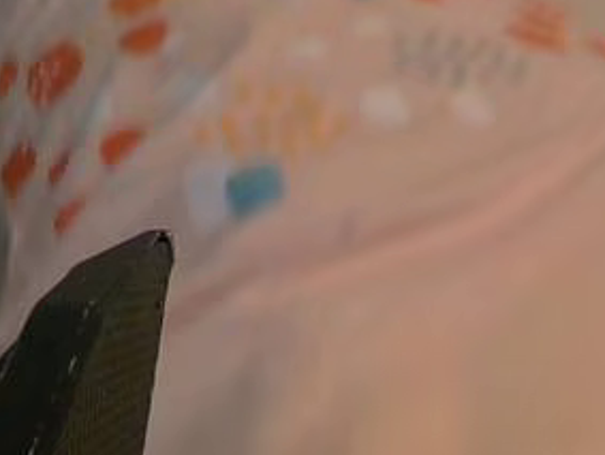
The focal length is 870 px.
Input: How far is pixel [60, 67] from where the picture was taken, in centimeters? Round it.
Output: Pixel [60, 67] sits about 44 centimeters away.
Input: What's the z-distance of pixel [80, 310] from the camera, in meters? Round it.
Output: 0.09 meters, roughly.
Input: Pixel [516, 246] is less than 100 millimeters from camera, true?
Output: no
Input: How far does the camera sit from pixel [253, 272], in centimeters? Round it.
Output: 27 centimeters from the camera.
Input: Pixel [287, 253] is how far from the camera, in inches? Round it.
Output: I'd say 11 inches.
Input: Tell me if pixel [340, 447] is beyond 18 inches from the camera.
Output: no
